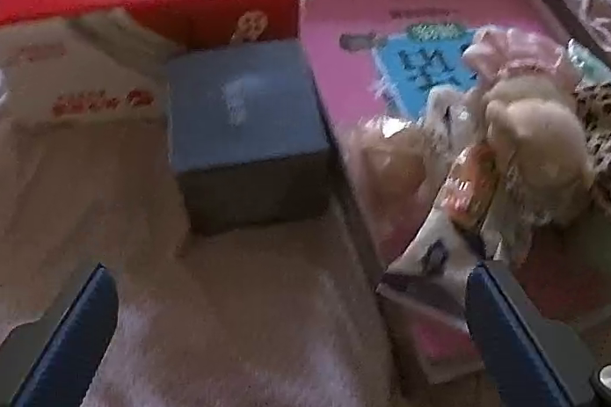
Horizontally, relative to the red box at (83, 39), is the dark blue box at (249, 141) left or right in the picture?
right
To get the red box at (83, 39) to the dark blue box at (249, 141), which way does it have to go in the frame: down or up?
down
Is the dark blue box at (249, 141) more than 1.8 inches wide from edge to edge? (yes/no)
yes
